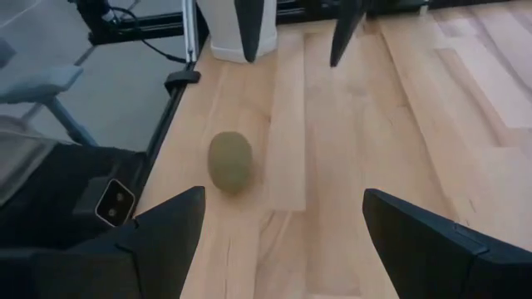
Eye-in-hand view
How wide do my fingers need to spread to hold the olive-brown fruit at (x=229, y=160) in m?
0.047
Figure out the length of the olive-brown fruit at (x=229, y=160). (Unit: m)
0.067
What depth does the camera see the olive-brown fruit at (x=229, y=160) at in m?
0.282
